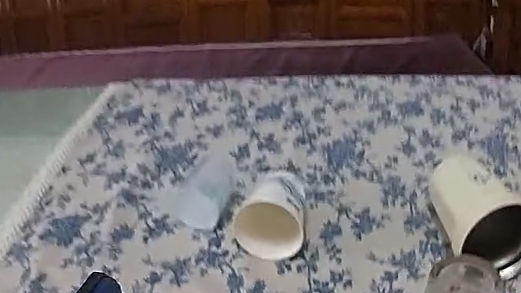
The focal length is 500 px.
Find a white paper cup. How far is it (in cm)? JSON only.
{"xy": [269, 217], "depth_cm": 48.3}
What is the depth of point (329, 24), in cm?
154.3
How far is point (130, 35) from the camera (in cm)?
153.3
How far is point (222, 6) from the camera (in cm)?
152.1
